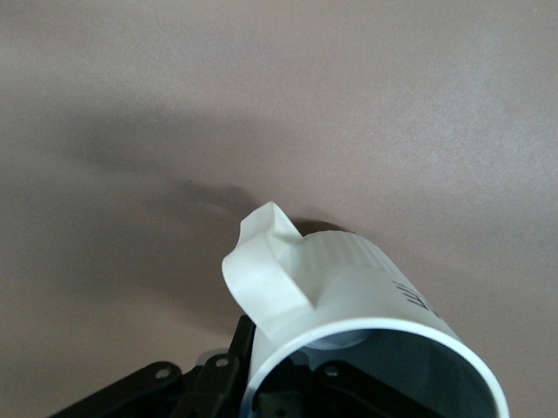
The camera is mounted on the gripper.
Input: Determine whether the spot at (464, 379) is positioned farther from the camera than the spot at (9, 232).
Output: No.
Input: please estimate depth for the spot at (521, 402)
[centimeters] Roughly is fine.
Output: 22
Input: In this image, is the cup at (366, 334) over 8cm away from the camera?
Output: Yes.
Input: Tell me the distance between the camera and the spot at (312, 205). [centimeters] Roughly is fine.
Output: 20
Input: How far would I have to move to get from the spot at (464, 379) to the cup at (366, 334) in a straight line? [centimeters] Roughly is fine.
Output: 7
